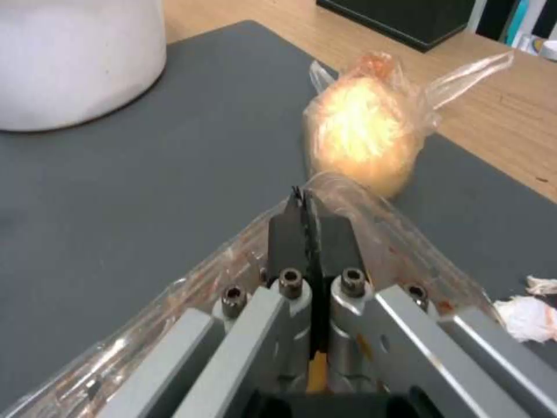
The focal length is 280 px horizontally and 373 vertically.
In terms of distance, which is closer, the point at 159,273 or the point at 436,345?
the point at 436,345

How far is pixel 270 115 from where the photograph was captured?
274mm

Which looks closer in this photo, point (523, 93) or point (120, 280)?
point (120, 280)

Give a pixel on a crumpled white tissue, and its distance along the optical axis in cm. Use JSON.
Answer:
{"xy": [530, 316], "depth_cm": 15.1}

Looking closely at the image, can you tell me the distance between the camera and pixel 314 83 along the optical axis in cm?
30.9

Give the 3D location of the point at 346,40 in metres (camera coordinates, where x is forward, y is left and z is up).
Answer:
(0.385, -0.090, 0.170)

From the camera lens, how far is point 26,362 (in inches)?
5.76

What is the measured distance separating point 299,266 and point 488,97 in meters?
0.313

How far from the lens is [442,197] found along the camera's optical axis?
0.696 ft

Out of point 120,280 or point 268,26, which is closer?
point 120,280

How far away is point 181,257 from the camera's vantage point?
182 millimetres

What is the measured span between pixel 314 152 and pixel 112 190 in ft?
0.513

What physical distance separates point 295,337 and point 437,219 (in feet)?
0.507

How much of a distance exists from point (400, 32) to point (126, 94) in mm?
347

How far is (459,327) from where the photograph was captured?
0.240 feet

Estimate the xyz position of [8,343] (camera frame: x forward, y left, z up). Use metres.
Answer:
(0.152, 0.148, -0.057)

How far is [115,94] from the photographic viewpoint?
260mm

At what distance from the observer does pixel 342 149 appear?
0.614ft
